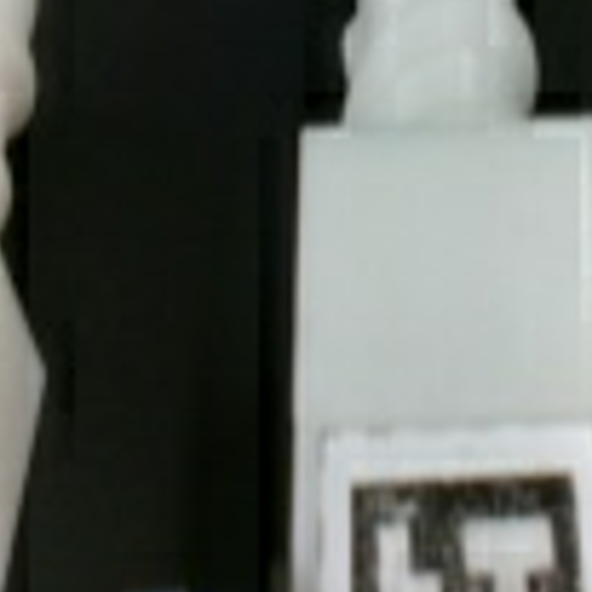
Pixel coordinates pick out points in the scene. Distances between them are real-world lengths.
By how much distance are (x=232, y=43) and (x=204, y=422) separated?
35 mm

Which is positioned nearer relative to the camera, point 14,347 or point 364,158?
point 364,158

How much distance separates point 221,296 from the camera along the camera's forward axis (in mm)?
124

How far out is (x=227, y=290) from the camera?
124 mm

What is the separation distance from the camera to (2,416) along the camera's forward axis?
0.357 ft

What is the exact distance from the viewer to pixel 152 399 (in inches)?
4.73

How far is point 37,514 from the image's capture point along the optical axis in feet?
0.384

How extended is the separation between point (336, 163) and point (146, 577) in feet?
0.146

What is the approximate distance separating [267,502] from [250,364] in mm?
11

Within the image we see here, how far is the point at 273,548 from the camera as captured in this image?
11.2 cm

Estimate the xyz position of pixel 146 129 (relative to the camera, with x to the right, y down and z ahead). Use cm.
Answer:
(-2.1, -1.4, 13.3)

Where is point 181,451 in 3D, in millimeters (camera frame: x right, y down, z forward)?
(-14, 11, 117)

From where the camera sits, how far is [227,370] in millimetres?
120

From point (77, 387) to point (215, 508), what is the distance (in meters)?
0.021

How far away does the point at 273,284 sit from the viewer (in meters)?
0.123

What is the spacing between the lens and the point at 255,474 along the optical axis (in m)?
0.115

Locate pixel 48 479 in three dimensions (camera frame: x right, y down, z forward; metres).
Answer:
(-0.030, 0.013, 0.118)
